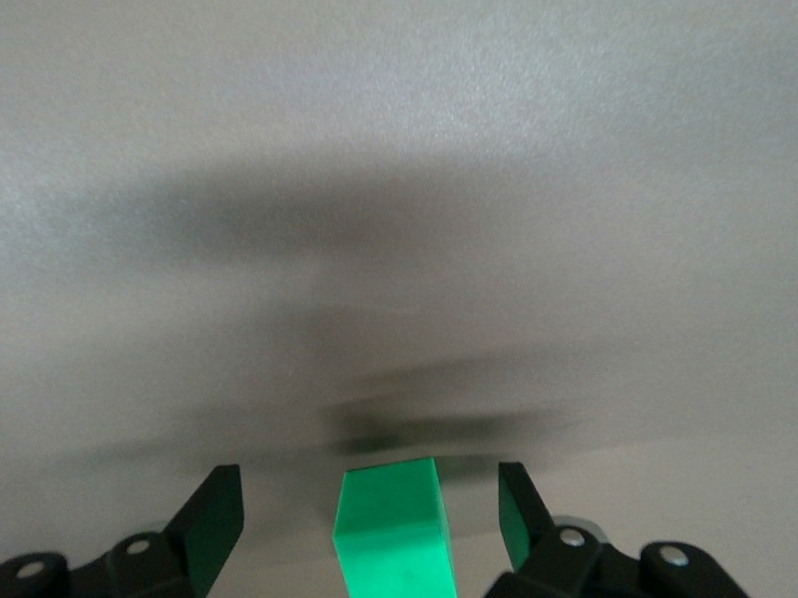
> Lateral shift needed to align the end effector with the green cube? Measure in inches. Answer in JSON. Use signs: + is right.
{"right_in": 0.3}
